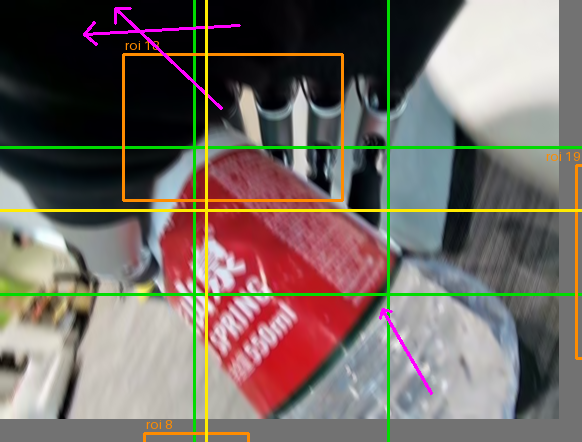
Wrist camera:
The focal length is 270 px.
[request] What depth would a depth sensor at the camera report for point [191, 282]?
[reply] 67 millimetres.
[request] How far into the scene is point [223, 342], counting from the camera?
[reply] 61 millimetres.
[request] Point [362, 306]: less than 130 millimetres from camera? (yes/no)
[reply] Yes.
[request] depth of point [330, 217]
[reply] 66 millimetres.
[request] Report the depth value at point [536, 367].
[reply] 434 millimetres.
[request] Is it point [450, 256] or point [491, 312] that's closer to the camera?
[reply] Point [491, 312].
